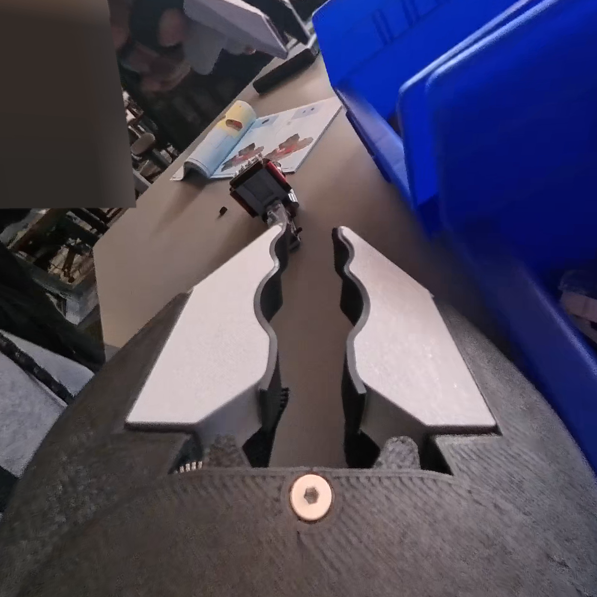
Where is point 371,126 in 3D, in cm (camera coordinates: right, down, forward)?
(4.5, -10.8, 20.3)

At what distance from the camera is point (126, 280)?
0.459m

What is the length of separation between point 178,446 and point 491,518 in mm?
50

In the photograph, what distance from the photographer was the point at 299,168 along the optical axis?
1.126ft

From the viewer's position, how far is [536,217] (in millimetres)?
123

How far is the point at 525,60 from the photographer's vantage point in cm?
8.7

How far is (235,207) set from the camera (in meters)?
0.385

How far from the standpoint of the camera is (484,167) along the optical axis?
0.361 ft

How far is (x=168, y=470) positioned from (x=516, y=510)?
0.054 metres

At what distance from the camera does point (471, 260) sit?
4.58 inches

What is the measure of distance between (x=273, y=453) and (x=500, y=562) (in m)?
0.154

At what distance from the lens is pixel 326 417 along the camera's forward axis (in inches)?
7.13

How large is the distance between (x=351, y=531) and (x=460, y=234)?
4.17 inches

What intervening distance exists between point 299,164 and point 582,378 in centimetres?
31.5

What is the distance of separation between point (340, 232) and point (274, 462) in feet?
0.416

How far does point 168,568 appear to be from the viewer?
0.048 metres

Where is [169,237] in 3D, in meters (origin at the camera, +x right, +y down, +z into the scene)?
(-0.169, -0.084, 0.454)

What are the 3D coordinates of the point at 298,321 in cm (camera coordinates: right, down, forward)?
(0.0, 1.3, 22.9)
